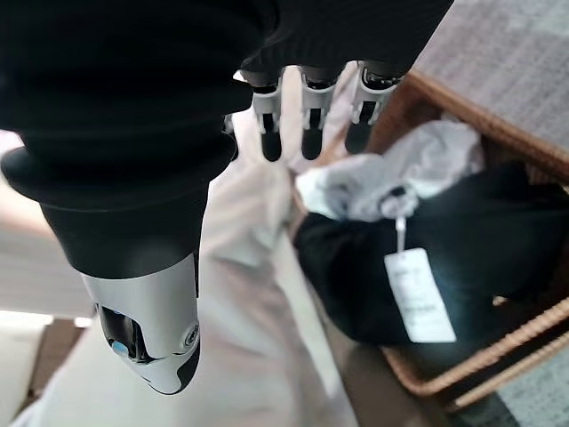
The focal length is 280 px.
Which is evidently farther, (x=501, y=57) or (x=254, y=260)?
(x=501, y=57)

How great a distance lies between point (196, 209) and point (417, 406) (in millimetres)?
395

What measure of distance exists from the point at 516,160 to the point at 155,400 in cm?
52.4

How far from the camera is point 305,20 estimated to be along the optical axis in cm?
7.7

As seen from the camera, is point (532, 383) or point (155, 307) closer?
point (155, 307)

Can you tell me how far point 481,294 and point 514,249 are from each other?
0.198 ft

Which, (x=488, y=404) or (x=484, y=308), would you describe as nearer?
(x=484, y=308)

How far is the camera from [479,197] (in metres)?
0.355

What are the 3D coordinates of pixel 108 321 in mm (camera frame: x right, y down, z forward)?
(-42, 25, 72)

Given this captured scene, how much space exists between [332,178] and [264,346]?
0.949 ft

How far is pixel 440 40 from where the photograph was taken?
770mm

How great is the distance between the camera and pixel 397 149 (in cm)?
46.9

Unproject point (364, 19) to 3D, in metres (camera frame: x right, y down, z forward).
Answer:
(0.026, -0.058, 0.080)

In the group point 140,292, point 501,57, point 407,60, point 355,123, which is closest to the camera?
point 140,292

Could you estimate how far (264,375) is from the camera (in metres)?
0.337

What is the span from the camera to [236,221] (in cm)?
50.8

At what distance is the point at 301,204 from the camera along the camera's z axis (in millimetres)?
567

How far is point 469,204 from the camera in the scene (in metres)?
0.357

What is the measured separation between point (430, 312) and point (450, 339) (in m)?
0.035

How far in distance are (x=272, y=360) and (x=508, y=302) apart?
283mm

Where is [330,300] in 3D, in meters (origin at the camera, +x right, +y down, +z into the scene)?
(0.083, 0.109, 0.409)

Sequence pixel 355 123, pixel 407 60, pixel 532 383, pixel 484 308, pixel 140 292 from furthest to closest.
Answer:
pixel 532 383 > pixel 484 308 > pixel 355 123 > pixel 407 60 > pixel 140 292

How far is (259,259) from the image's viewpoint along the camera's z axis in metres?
0.498
